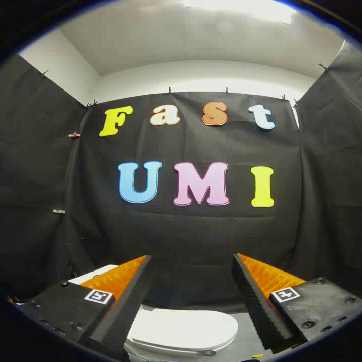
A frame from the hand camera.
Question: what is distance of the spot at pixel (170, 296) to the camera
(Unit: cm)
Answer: I'd estimate 85.0cm.

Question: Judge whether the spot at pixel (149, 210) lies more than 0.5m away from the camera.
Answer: Yes

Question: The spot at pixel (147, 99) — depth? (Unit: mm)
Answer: Estimated at 1438mm.

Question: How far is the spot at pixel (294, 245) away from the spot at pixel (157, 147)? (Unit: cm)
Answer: Looks like 127.5cm.

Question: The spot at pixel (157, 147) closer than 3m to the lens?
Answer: Yes

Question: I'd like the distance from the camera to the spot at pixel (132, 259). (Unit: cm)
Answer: About 94.8cm.

